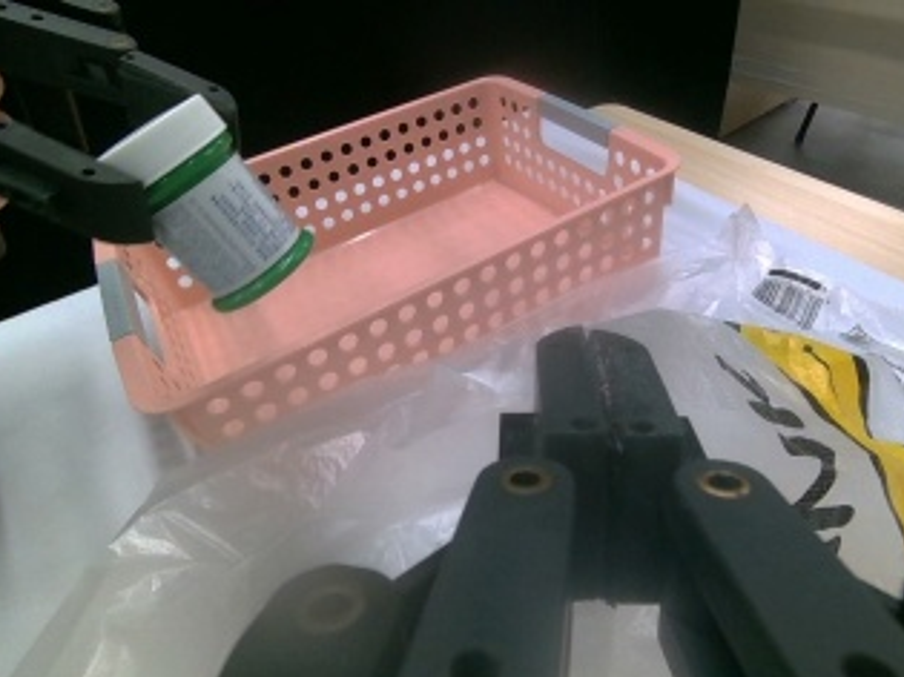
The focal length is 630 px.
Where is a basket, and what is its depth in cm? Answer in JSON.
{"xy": [497, 202], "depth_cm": 49.3}
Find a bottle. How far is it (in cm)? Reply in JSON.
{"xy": [216, 207], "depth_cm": 17.3}
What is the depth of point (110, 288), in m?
0.318
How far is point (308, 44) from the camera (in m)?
0.811
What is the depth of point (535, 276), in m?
0.328
